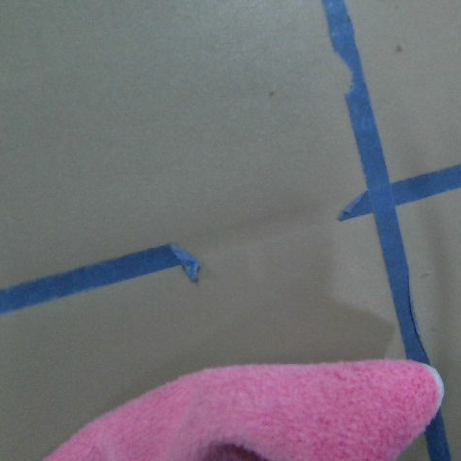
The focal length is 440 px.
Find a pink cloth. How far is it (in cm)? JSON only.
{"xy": [350, 410], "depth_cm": 14.8}
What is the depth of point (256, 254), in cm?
18.3
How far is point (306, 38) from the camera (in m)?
0.175
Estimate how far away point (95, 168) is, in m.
0.173
